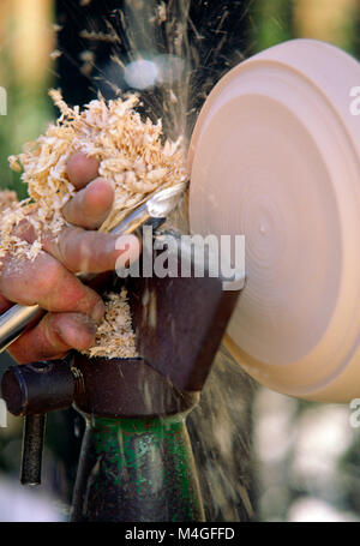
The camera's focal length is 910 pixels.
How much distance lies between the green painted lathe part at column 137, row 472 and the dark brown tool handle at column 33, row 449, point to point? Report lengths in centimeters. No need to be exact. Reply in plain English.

The green painted lathe part at column 137, row 472 and the dark brown tool handle at column 33, row 449 sit about 7 centimeters from each other.

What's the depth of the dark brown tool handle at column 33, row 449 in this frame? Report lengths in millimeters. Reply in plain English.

The estimated depth of the dark brown tool handle at column 33, row 449 from the camera is 601 millimeters.

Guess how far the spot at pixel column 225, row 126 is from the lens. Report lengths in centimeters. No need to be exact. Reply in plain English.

The distance from the camera to the spot at pixel column 225, row 126 is 59 centimeters.

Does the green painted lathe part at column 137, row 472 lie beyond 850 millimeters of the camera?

No.

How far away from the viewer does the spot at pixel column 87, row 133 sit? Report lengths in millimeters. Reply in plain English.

Relative to the camera, the spot at pixel column 87, row 133 sits at a depth of 585 millimeters.

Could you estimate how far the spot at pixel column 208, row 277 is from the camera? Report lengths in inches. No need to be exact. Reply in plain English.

The z-distance from the camera to the spot at pixel column 208, row 277 is 20 inches.

